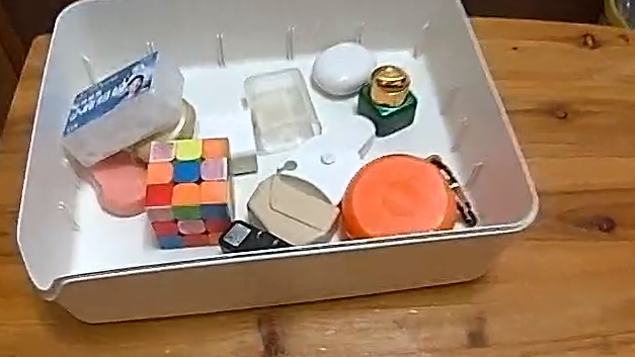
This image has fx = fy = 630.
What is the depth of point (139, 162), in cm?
43.2
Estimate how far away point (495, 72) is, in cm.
52.9
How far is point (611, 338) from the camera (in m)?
0.408
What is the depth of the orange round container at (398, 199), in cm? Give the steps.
Actual size ≈ 7.1 cm
Edge pixels: (341, 201), (448, 189)
Size in the image = √((448 − 341)² + (201 − 189)²) = 108 px
Distance from the camera = focal length × actual size ÷ size in the image = 630 × 7.1 ÷ 108 = 41.4 cm
